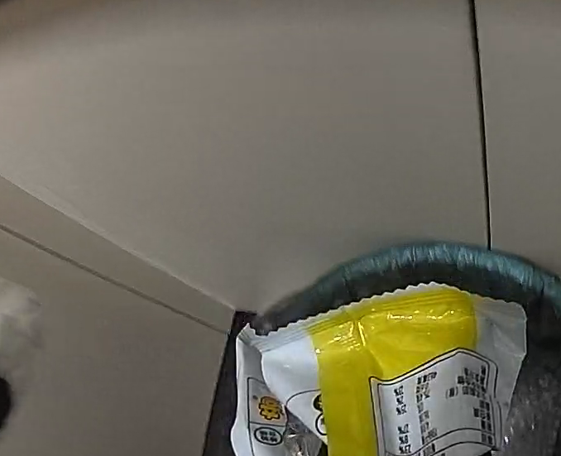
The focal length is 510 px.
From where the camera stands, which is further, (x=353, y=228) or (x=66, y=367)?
(x=66, y=367)

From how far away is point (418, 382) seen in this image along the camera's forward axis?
10.3 centimetres

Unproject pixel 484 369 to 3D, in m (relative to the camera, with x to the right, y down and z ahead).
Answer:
(0.045, 0.031, 0.104)

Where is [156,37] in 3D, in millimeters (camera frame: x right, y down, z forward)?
(-56, -83, 207)

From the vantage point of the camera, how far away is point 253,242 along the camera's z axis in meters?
0.461

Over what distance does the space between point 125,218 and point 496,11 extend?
42.0 centimetres

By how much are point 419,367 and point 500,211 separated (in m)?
0.184

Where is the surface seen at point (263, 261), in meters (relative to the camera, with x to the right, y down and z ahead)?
(-0.017, 0.032, 0.511)

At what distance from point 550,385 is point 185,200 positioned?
345 millimetres

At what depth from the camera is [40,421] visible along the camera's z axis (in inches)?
20.11

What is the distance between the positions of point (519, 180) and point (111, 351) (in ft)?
1.774

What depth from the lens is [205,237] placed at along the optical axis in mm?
486

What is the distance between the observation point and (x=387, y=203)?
30.0 centimetres

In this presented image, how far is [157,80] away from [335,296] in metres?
0.198

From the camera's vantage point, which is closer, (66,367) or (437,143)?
(437,143)

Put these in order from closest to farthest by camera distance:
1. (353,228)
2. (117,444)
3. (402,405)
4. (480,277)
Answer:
(402,405)
(480,277)
(353,228)
(117,444)

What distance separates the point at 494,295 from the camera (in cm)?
33.1

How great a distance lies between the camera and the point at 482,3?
0.139 m

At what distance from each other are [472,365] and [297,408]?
1.80 inches

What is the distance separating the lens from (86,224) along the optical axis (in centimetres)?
55.4

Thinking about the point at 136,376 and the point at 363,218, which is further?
the point at 136,376

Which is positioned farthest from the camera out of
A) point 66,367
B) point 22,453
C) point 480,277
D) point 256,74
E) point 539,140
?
point 66,367

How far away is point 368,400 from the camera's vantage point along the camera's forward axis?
4.11 inches
